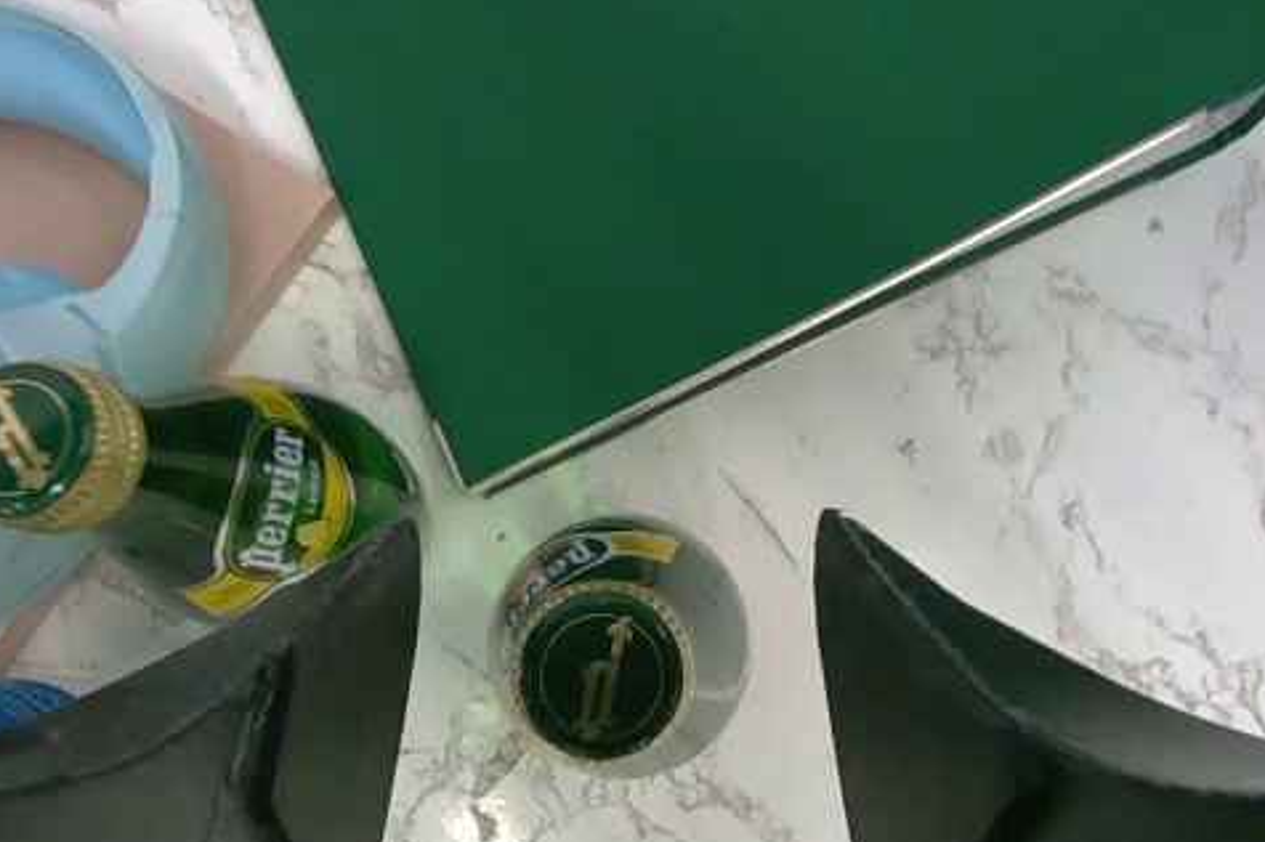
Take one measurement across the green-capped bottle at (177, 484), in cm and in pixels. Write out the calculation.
Real size ≈ 4.3 cm
Edge pixels: (169, 592), (185, 393)
Size in pixels = √((185 - 169)² + (592 - 393)²) = 200 px
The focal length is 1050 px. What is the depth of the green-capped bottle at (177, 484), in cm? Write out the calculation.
Distance from the camera = focal length × real size / size in pixels = 1050 × 4.3 / 200 = 22.6 cm
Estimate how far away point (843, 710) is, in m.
0.136
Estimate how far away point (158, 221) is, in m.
0.292
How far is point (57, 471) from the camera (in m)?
0.163
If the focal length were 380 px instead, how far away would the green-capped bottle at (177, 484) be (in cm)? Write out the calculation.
Distance from the camera = focal length × real size / size in pixels = 380 × 4.3 / 200 = 8.2 cm
